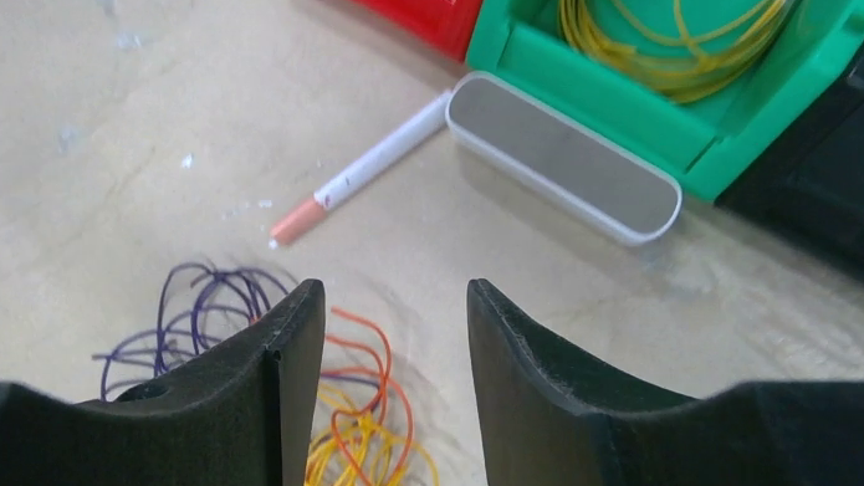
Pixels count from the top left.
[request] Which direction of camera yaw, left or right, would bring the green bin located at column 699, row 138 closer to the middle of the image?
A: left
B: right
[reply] B
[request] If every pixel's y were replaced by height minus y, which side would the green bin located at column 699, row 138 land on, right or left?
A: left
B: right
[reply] B
